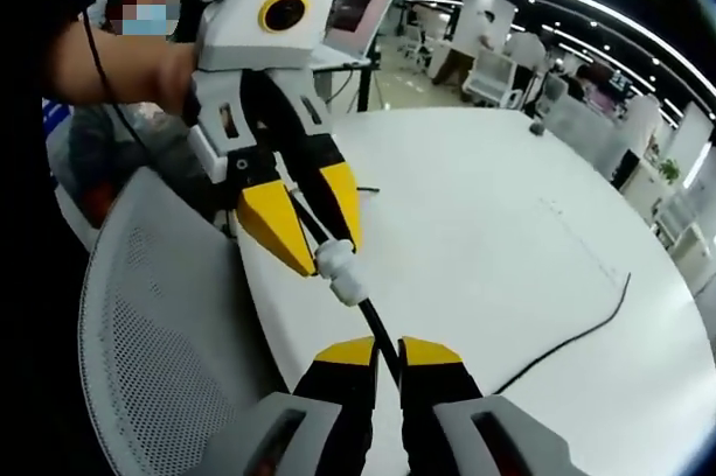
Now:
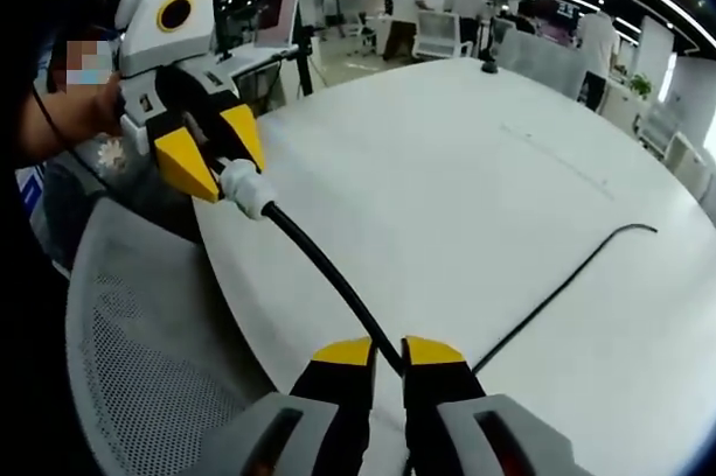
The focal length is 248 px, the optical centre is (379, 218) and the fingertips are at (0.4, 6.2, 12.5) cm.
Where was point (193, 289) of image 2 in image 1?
[220, 281]
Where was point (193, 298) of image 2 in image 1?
[218, 289]
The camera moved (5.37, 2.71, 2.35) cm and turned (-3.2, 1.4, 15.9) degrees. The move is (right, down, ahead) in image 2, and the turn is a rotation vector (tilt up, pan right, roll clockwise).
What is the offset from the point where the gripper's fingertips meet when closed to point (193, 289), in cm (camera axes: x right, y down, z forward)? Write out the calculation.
Same point in image 1: (220, 281)
Lens distortion: too large to triangulate
Depth ≈ 22.9 cm
Right of the camera ≈ -22.6 cm
Down from the camera ≈ 8.7 cm
From the fingertips = (right, down, depth) − fingertips = (-22.6, 8.7, 22.9) − (0.4, 6.2, 12.5) = (-23.0, 2.5, 10.4) cm
Between the fingers? no
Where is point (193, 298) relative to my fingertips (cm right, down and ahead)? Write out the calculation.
Same point in image 1: (218, 289)
Lens distortion: too large to triangulate
Depth ≈ 22.0 cm
Right of the camera ≈ -21.9 cm
Down from the camera ≈ 9.4 cm
From the fingertips = (right, down, depth) − fingertips = (-21.9, 9.4, 22.0) − (0.4, 6.2, 12.5) = (-22.3, 3.2, 9.5) cm
Between the fingers? no
